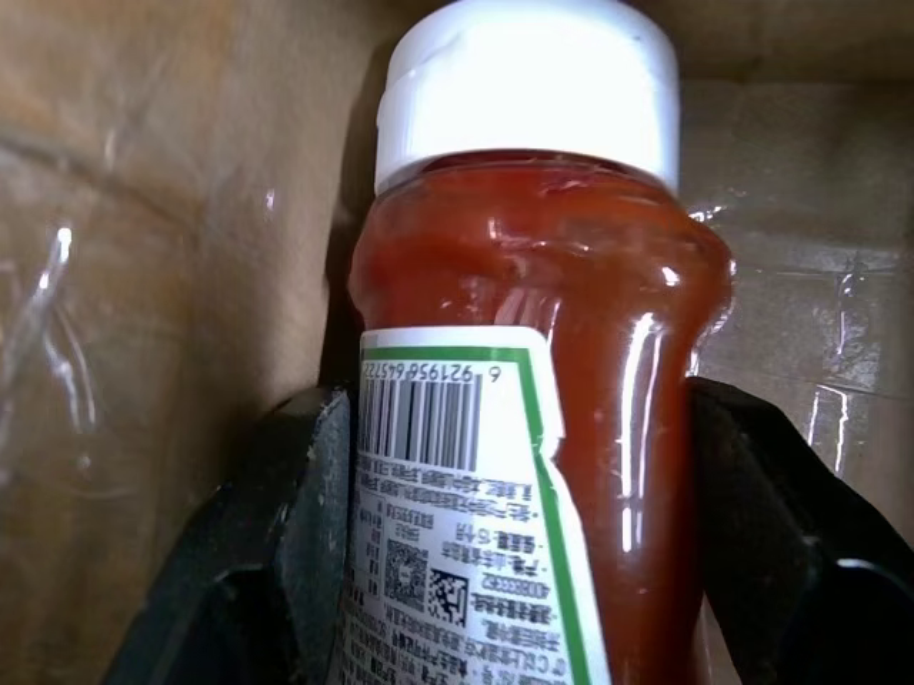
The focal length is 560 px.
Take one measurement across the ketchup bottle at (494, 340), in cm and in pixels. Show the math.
Physical size ≈ 4.7 cm
Edges: (363, 337), (691, 347)
Size in pixels = √((691 - 363)² + (347 - 337)²) = 328 px
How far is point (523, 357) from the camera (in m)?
0.07
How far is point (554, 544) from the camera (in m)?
0.07
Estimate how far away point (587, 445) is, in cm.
7.2
